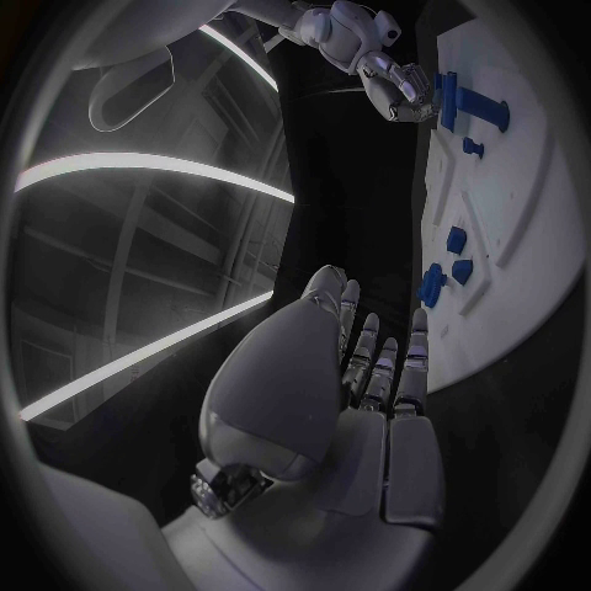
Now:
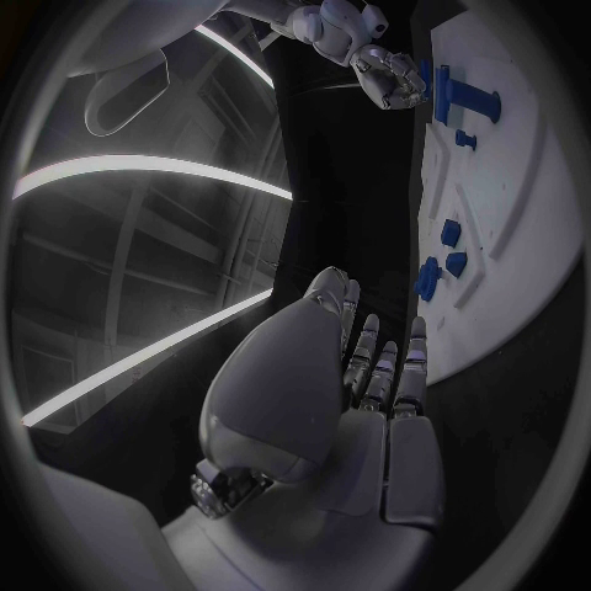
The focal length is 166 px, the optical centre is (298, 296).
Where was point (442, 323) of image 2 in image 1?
[446, 330]
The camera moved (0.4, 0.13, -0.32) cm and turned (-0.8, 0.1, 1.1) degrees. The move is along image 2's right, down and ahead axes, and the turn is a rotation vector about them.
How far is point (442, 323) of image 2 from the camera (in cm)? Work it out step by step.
Match in image 1: (446, 330)
Lens distortion: too large to triangulate
Depth by eye: about 15.4 cm
